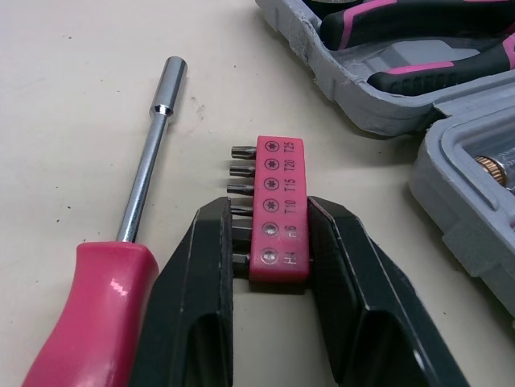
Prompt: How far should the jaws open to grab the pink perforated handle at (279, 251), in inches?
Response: 0.6

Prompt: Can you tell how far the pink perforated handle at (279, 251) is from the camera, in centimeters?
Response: 8.6

